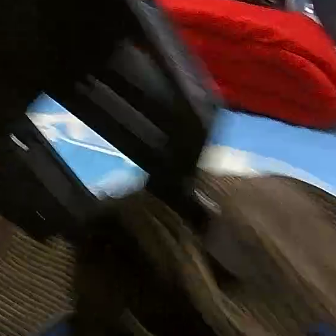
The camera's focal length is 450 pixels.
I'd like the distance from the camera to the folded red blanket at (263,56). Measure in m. 0.960 m
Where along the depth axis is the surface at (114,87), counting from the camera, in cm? 15.7 cm
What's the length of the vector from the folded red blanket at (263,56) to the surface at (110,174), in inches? 20.1 in
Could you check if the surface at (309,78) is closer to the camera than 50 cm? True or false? false
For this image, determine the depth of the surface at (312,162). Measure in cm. 78.2 cm
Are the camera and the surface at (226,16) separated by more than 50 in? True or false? false
